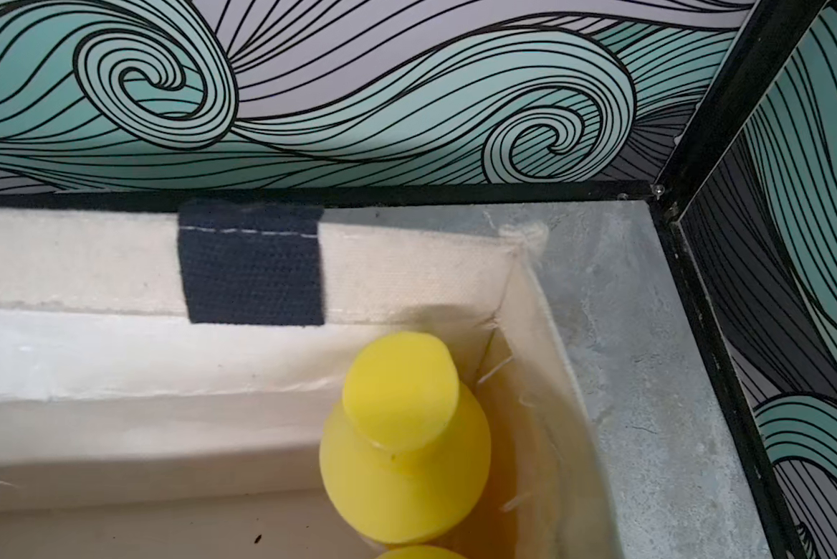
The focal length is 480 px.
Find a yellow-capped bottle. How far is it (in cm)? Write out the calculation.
Location: (407, 434)
Edges: (353, 362), (449, 529)
Apparent size = √((449 - 353)² + (529 - 362)²) = 193 px
Actual size ≈ 4.7 cm
Depth = focal length × actual size / apparent size = 480 × 4.7 / 193 = 11.7 cm
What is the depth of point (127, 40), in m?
0.356
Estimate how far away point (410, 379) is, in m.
0.119
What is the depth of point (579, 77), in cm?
41.9
